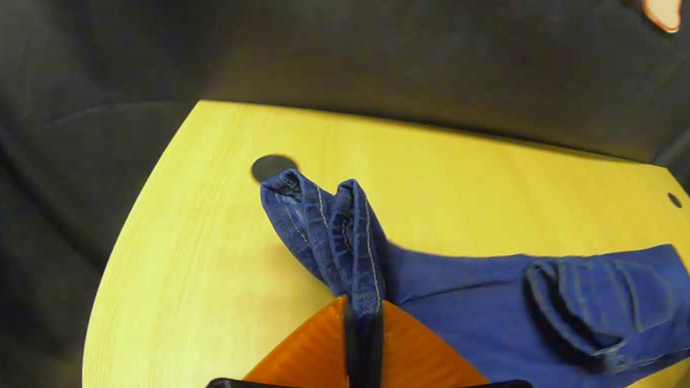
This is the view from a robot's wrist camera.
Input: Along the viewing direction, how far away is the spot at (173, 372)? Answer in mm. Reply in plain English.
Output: Measured from the camera, the spot at (173, 372) is 179mm away.
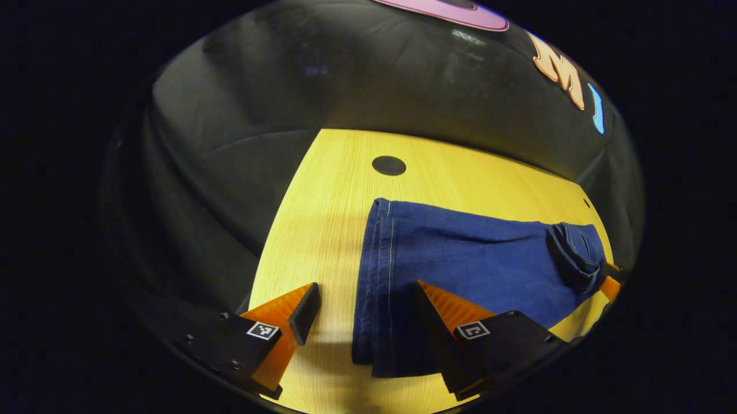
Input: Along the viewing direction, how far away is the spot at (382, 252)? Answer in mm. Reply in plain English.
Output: Measured from the camera, the spot at (382, 252) is 167mm away.
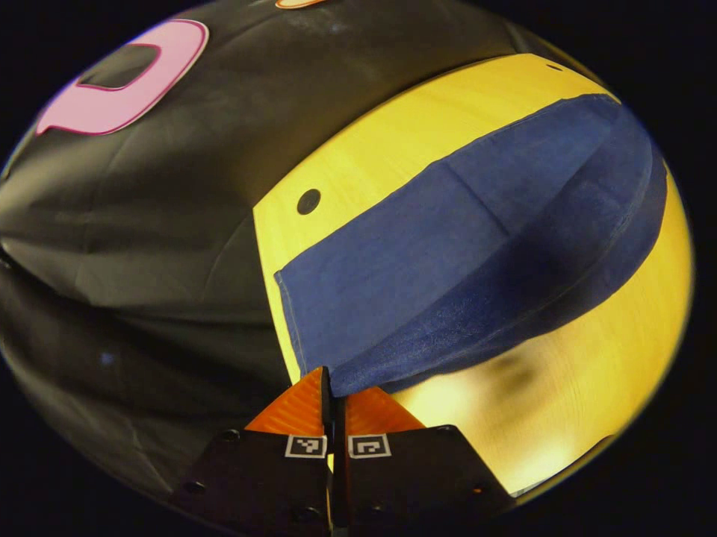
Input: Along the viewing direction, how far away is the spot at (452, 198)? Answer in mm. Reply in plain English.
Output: Measured from the camera, the spot at (452, 198) is 234mm away.
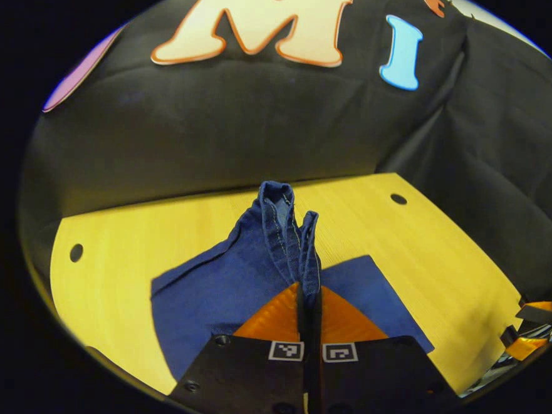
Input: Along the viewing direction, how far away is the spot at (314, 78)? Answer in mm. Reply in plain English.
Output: Measured from the camera, the spot at (314, 78) is 290mm away.
